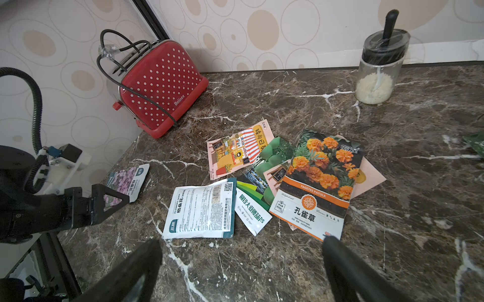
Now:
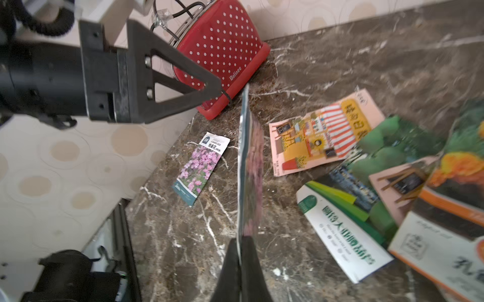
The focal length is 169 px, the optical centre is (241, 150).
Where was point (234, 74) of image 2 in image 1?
[178, 100]
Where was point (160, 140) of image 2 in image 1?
[101, 159]
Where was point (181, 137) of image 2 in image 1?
[125, 155]
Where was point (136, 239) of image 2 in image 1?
[76, 260]
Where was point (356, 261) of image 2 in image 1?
[255, 222]
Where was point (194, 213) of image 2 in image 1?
[143, 220]
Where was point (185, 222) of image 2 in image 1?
[134, 230]
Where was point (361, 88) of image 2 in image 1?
[264, 118]
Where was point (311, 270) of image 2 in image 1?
[232, 236]
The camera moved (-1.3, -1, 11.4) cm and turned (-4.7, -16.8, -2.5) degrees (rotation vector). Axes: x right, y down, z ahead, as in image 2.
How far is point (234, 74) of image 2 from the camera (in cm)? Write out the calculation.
In image 1: (178, 100)
Lens distortion: small, but non-square pixels can throw off triangulation
Depth: about 47.4 cm
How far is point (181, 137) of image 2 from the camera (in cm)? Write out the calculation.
In image 1: (125, 155)
Lens distortion: small
Without the rotation = (125, 155) rotated by (4.7, 16.8, 2.5) degrees = (187, 138)
Parallax in x = 187 - 181 = 6 px, too small to triangulate
Depth: about 58.3 cm
